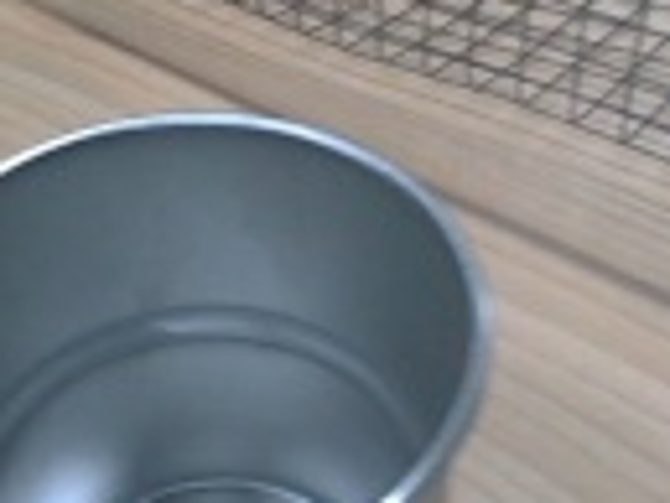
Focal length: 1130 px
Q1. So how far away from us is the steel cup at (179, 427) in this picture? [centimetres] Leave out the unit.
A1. 19.6

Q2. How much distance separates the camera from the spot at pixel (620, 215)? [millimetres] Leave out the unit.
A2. 267

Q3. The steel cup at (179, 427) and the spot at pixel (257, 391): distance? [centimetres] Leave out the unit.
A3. 1.6

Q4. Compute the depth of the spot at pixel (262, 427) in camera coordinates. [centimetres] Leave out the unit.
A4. 19.5

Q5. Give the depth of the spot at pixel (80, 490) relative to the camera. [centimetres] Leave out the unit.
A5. 19.1

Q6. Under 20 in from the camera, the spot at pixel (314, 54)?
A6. yes

